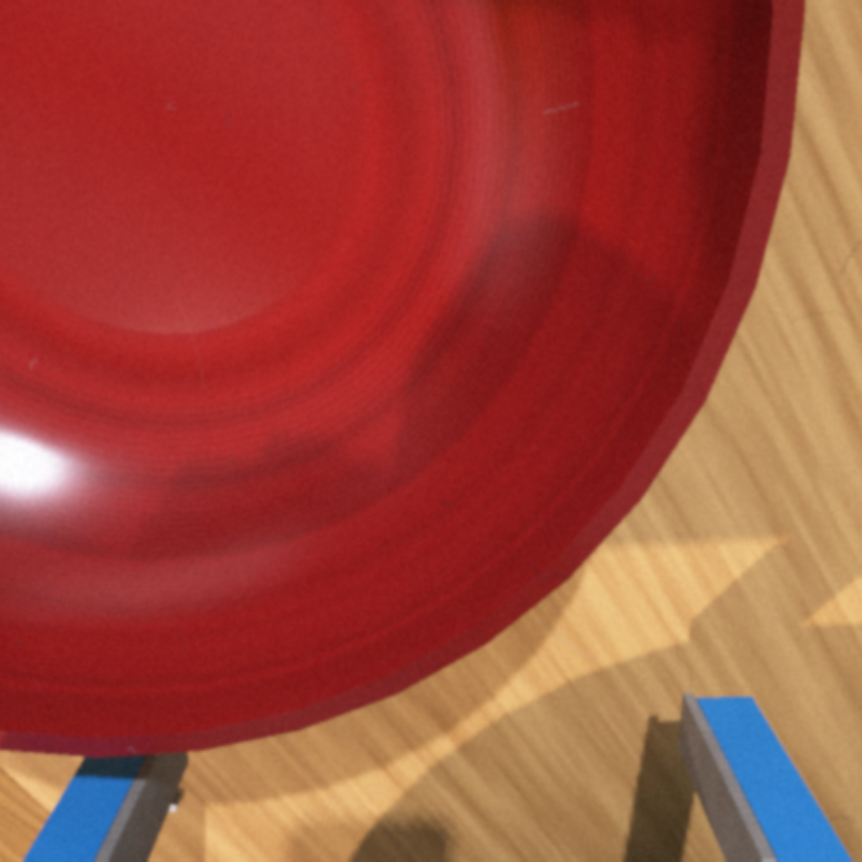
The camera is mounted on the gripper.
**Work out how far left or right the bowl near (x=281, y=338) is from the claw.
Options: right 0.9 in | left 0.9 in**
left 0.9 in

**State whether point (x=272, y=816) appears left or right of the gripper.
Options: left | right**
left

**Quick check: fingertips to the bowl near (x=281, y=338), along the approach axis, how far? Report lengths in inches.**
0.2 in

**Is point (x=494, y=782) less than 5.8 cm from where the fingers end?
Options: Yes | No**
Yes

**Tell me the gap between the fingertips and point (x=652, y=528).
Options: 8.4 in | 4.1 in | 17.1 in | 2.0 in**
2.0 in

